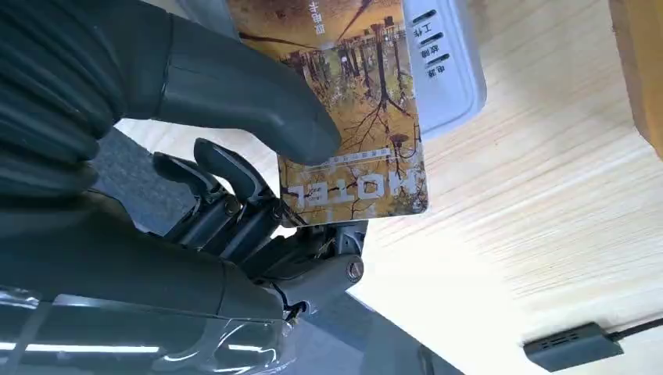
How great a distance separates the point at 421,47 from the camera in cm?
10.0
